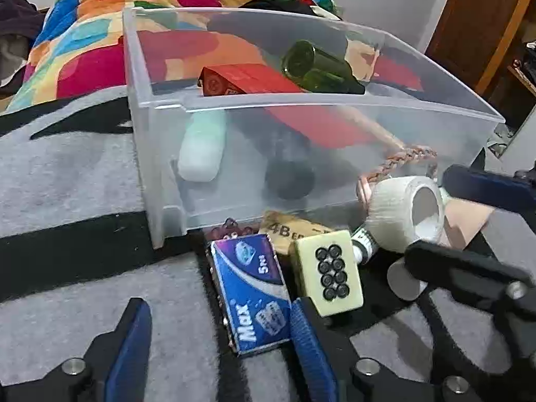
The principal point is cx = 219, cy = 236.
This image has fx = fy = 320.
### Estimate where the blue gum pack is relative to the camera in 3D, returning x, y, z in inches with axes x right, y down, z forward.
[0.5, 1.2, 4.9]

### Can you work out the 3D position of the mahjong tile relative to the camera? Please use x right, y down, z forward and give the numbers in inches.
[1.7, 0.8, 4.9]

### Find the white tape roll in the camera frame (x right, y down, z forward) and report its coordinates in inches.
[3.3, -0.2, 5.0]

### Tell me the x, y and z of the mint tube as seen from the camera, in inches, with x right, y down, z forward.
[-0.3, -1.1, 4.6]

